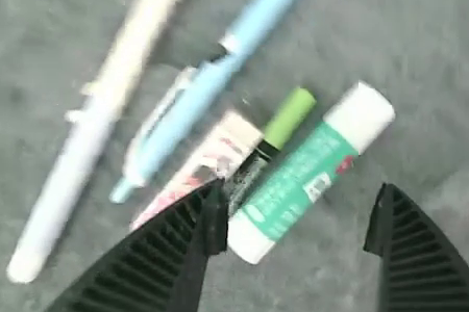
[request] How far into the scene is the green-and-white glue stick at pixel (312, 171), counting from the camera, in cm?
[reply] Estimated at 17.9cm.
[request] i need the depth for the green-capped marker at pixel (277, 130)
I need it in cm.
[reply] Roughly 18.7cm from the viewpoint.
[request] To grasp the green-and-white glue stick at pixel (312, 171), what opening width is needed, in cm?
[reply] It measures about 1.9cm.
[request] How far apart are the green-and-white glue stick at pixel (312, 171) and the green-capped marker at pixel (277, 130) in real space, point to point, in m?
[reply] Around 0.021m.
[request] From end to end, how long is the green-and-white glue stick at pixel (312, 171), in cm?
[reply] Around 8.2cm, longest side.
